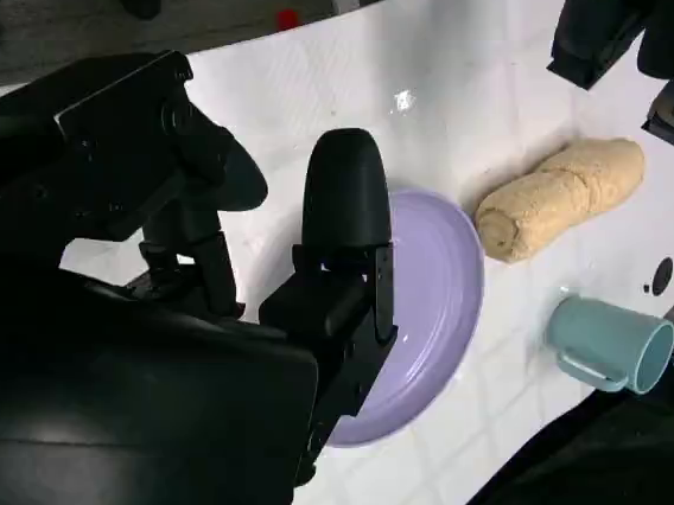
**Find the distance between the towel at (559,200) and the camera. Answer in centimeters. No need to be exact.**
39 centimeters

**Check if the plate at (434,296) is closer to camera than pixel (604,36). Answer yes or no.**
No

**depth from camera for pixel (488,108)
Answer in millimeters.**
392 millimeters

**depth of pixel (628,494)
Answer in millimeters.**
777 millimeters

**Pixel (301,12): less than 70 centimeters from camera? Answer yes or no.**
No

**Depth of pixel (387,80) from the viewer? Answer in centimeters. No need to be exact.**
33 centimeters

